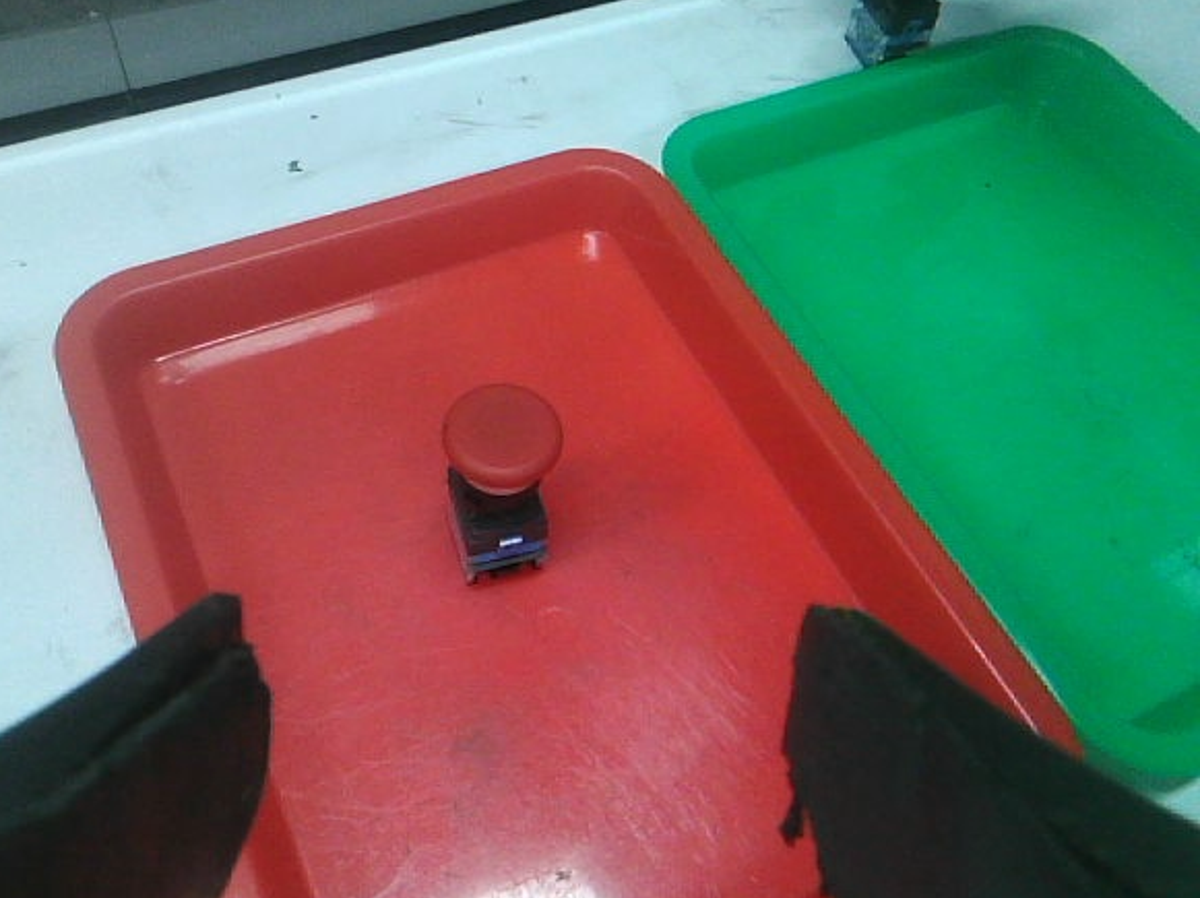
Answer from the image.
straight-line distance the red button at (500, 430) to the red tray at (527, 785) ... 12cm
width (the red button) ... 4cm
